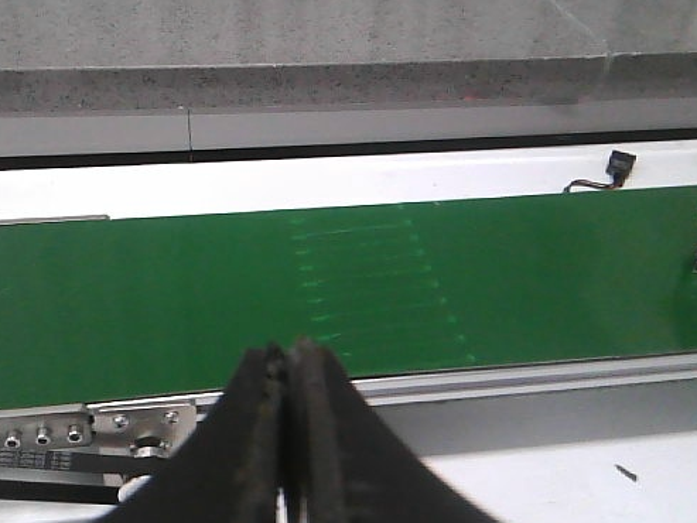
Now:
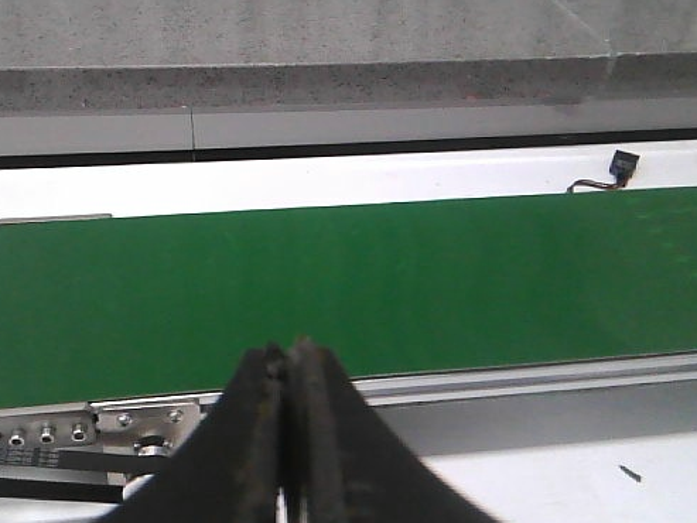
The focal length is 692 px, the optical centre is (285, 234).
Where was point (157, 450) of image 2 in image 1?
[153, 451]
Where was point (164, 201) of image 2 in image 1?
[161, 202]
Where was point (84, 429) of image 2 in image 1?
[79, 430]
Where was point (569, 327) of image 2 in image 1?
[565, 327]
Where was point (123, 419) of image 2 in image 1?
[119, 420]
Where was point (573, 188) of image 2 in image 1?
[569, 188]
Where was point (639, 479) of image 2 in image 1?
[635, 479]
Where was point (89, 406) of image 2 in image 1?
[85, 407]
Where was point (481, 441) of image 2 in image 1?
[478, 442]
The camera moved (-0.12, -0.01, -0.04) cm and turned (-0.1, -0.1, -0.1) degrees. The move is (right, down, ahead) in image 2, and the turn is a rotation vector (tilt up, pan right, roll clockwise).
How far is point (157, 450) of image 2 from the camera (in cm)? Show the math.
Match in image 1: (153, 451)
Lens distortion: small
Corrected for the turn = (153, 451) rotated by (0.1, 0.1, 0.1) degrees = (154, 449)
Shift in x = 154 - 157 = -3 px, too small to triangulate
Estimated depth ~ 34.7 cm
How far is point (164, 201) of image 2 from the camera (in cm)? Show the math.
Match in image 1: (161, 202)
Lens distortion: small
Corrected for the turn = (161, 202) rotated by (0.1, 0.1, 0.1) degrees = (162, 201)
Shift in x = 162 - 164 = -2 px, too small to triangulate
Estimated depth ~ 58.5 cm
